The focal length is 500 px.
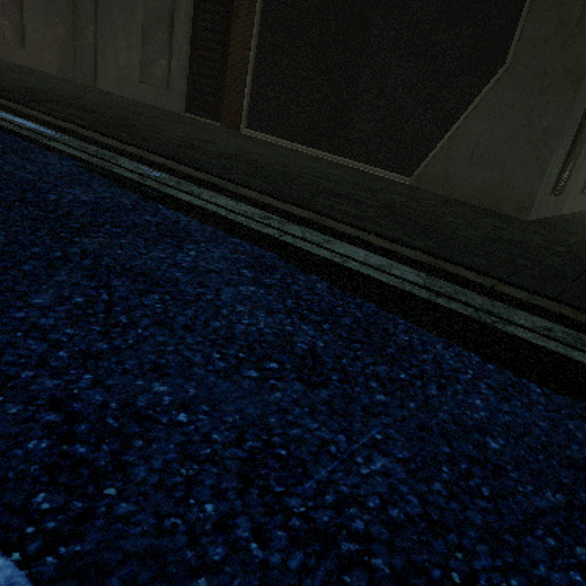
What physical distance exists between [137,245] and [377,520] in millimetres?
2323

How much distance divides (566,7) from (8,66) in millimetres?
12654

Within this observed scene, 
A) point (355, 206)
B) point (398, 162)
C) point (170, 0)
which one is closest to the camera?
point (355, 206)

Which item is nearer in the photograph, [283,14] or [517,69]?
[517,69]

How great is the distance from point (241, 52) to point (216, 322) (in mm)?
10188

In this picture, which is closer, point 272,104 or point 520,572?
point 520,572

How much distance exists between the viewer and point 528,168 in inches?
321

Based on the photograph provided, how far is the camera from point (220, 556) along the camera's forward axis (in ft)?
3.60

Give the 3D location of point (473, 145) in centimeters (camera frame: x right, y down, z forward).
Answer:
(302, -236, 863)

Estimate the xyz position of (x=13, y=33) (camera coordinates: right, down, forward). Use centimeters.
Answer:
(-763, -693, 1581)

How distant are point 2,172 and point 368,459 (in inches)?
148

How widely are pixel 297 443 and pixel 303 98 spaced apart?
9.90 metres

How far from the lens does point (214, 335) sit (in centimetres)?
219

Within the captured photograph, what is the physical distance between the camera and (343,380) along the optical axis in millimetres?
2020

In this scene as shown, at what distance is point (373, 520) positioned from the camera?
4.23 ft

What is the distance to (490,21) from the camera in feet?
27.3

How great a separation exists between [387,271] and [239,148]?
218 inches

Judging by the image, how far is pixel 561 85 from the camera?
776cm

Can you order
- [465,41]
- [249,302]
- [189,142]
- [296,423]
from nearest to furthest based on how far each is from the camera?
1. [296,423]
2. [249,302]
3. [189,142]
4. [465,41]

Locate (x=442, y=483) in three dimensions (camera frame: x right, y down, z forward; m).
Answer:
(0.48, 0.61, 1.50)

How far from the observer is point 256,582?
1047 mm

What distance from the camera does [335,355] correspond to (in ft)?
7.31

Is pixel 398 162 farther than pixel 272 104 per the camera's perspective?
No
